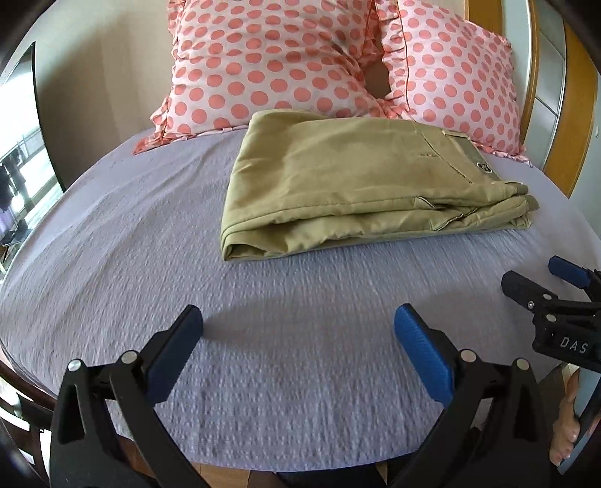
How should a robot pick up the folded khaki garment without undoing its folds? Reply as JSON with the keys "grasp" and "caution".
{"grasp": "pinch all the layers together at a folded edge", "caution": "lift slowly and keep it level so that it stays folded"}
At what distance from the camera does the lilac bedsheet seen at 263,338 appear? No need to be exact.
11 cm
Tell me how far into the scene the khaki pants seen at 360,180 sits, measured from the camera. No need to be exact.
17 cm
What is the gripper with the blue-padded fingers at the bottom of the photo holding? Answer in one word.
Nothing
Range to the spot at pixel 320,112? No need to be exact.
35 cm
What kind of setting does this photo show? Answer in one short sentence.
It shows a bed covered with a plain greyish-purple sheet.
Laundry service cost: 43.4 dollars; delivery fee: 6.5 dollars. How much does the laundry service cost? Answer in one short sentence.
The laundry service costs 43.4 dollars.
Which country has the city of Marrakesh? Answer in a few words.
Morocco, in North Africa
